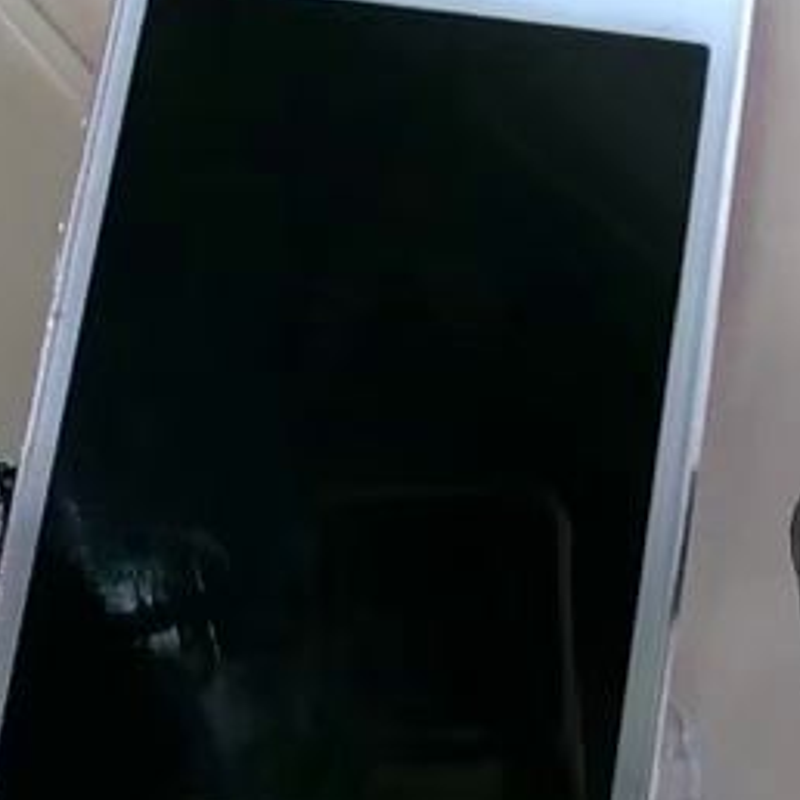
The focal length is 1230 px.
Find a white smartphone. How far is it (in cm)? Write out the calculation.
Pixel: (302, 792)
Opposite edges: (18, 480), (679, 567)
Size in pixels = sqrt((679 - 18)**2 + (567 - 480)**2) = 667 px
True size ~ 5.5 cm
Distance from the camera = focal length * true size / size in pixels = 1230 * 5.5 / 667 = 10.1 cm
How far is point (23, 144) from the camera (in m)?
0.123
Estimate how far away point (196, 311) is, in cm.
10.5
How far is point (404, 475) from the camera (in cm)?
10.2
